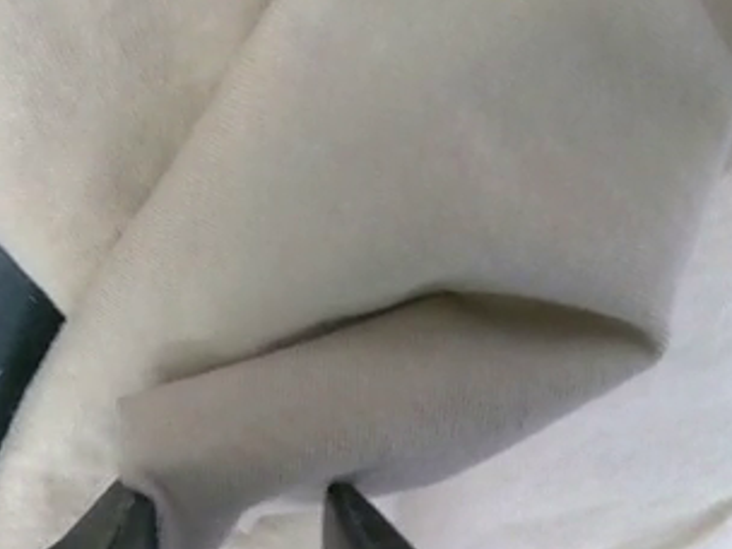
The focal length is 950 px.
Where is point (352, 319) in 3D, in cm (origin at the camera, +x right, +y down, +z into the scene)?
(-0.2, 0.7, 13.9)

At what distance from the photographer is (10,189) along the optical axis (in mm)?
140

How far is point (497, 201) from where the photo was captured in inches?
5.26

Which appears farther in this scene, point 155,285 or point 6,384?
point 6,384

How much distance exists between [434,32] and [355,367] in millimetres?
46

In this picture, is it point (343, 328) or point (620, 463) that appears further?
point (620, 463)

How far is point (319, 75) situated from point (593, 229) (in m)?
0.044

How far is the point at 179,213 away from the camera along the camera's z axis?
0.135 m

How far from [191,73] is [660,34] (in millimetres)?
64

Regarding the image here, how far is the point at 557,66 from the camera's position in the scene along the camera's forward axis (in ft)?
0.433

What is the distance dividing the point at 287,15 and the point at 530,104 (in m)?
0.034

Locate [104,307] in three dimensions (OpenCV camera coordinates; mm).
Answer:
(-40, 5, 142)

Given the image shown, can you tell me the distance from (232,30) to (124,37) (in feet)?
0.050

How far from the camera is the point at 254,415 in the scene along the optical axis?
134 millimetres

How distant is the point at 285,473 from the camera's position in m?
0.136

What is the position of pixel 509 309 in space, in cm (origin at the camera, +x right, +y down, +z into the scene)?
(2.0, 0.5, 14.0)

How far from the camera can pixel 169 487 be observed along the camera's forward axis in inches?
5.29

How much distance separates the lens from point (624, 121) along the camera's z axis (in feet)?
0.449

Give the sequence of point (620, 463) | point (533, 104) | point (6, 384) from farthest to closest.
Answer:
point (620, 463) → point (6, 384) → point (533, 104)

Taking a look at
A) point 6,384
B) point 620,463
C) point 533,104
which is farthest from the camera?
point 620,463

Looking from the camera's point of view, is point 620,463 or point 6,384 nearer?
point 6,384

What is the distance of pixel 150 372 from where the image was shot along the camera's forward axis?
0.471ft

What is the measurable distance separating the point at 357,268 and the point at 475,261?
0.016 m
